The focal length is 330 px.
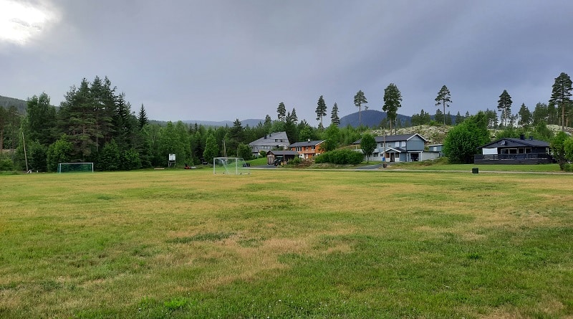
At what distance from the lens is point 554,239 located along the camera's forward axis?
825cm

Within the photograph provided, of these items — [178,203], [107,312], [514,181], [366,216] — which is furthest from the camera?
[514,181]

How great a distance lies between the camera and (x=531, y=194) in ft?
56.5

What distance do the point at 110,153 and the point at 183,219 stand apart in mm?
73647

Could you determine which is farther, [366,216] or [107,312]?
[366,216]

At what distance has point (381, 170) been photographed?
53.1m

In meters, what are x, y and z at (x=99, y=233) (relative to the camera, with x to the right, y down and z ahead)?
(-5.41, 2.14, 9.56)

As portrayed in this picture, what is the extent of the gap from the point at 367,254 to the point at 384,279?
5.14ft

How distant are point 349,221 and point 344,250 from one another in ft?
11.7

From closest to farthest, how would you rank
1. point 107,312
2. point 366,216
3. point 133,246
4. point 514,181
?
1. point 107,312
2. point 133,246
3. point 366,216
4. point 514,181

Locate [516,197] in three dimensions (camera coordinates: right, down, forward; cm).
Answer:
(1135, 187, 1627)

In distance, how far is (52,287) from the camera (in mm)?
5402

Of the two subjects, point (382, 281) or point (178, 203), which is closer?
point (382, 281)

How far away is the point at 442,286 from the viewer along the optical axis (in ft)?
17.3

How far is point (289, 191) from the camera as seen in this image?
2098 centimetres

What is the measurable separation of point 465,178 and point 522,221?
21.3 metres

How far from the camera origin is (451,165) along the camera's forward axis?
198 feet

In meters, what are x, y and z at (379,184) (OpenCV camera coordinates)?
(7.23, 1.94, 25.52)

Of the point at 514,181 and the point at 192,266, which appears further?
the point at 514,181

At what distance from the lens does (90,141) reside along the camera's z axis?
2857 inches

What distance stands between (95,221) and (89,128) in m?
73.8

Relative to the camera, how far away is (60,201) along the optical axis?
17000 millimetres

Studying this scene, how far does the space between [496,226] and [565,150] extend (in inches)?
1656
